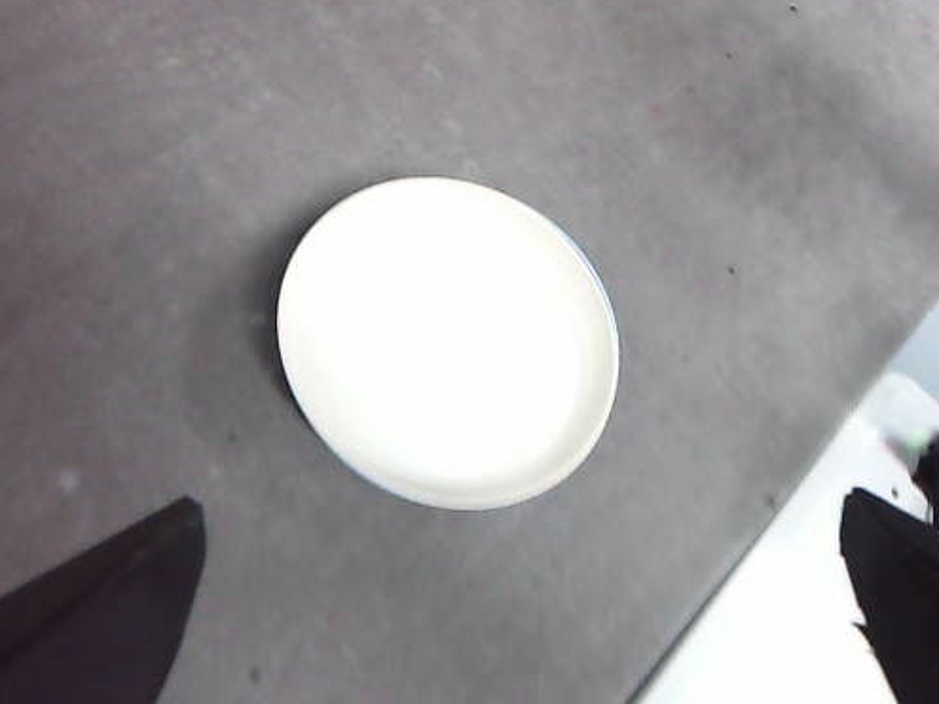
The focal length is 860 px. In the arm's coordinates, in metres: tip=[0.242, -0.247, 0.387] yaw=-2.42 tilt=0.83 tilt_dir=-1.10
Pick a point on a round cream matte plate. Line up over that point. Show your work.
Round cream matte plate: pixel (446, 329)
Spot straight below the gripper: (344, 665)
Error right in the picture ≈ 0.042 m
Error up in the picture ≈ 0.185 m
Picture right, in the arm's axes = (cos(yaw), sin(yaw)) = (cos(-2.42), sin(-2.42)) = (-0.751, -0.661)
Picture up, in the arm's axes = (-sin(yaw), cos(yaw)) = (0.661, -0.751)
Move = error right * picture right + error up * picture up = 0.042 * (-0.751, -0.661) + 0.185 * (0.661, -0.751) = (0.091, -0.167) m
Target = tip + move = (0.242, -0.247) + (0.091, -0.167) = (0.333, -0.414) m
Length of the move = sqrt(0.091^2 + (-0.167)^2) = 0.190 m
Lined up to begin with (within 0.02 m)? 0.190 >= 0.02, so no
